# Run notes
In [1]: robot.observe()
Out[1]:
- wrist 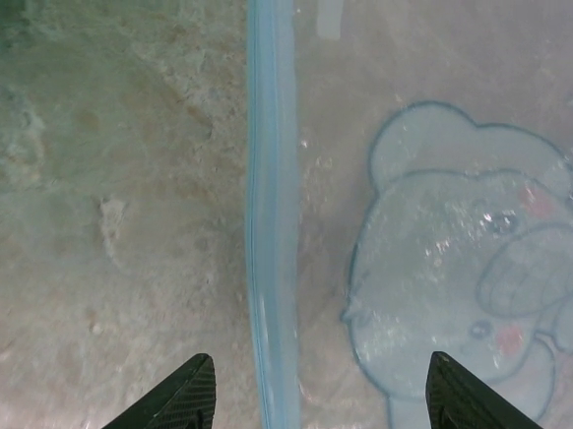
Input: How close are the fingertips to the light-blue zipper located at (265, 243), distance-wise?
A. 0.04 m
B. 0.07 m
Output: B
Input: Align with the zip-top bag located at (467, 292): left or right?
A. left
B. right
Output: B
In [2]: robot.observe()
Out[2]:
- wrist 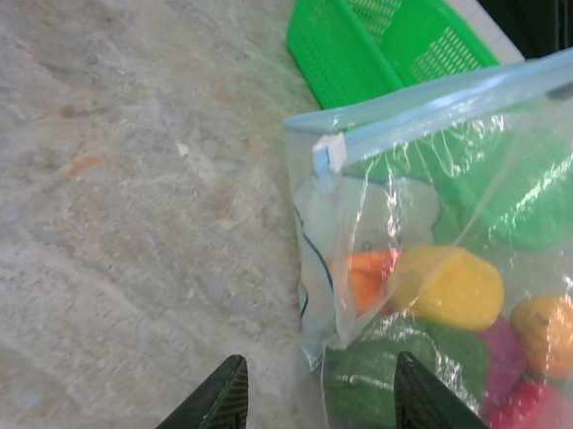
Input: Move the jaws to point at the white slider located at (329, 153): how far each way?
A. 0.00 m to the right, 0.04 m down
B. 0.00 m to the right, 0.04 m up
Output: B
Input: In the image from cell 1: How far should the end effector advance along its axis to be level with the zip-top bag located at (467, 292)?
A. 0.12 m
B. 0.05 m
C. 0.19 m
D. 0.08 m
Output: D
